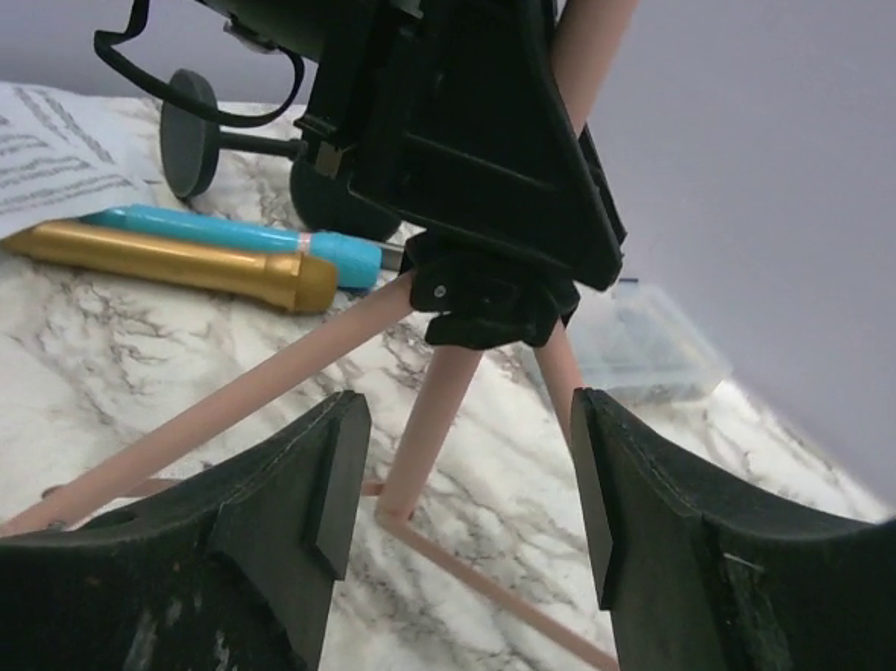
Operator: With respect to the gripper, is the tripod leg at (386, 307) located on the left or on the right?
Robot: left
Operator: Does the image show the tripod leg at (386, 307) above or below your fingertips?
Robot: above
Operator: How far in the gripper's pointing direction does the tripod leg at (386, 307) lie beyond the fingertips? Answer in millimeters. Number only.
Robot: 54
